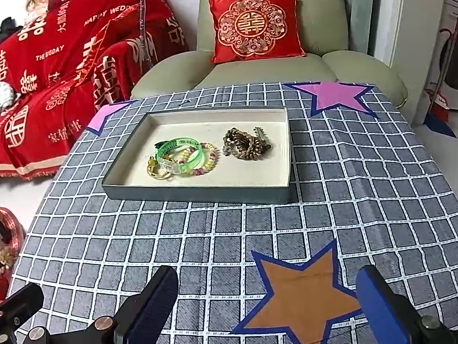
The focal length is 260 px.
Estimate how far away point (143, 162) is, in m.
0.42
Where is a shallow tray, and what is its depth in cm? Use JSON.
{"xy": [197, 192], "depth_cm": 34.8}
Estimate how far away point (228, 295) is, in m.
0.28
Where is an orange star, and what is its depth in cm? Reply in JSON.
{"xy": [302, 305], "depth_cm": 26.9}
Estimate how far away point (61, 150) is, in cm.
104.7
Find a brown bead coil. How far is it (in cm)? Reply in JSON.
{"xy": [245, 144], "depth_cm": 42.8}
